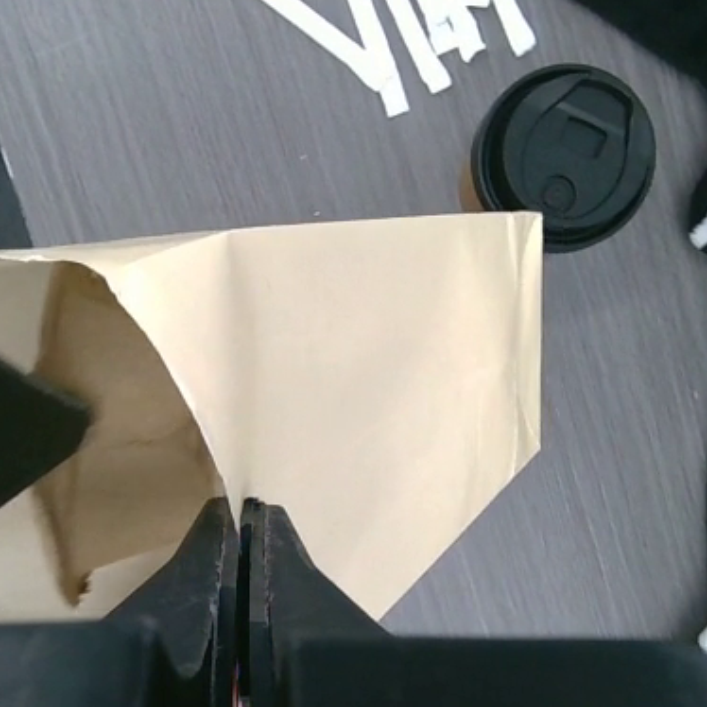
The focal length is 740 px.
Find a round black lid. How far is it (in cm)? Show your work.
Pixel: (566, 146)
Edge pixels: (496, 103), (640, 204)
Size in pixels = sqrt((640 - 496)^2 + (204 - 103)^2) = 176 px
Real size ≈ 8.7 cm
Depth = focal length * real size / size in pixels = 740 * 8.7 / 176 = 36.6 cm
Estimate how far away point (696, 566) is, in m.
0.483
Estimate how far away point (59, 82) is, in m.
0.445
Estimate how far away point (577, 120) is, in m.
0.348
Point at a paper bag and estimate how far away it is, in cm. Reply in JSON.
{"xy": [339, 373], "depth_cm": 19.1}
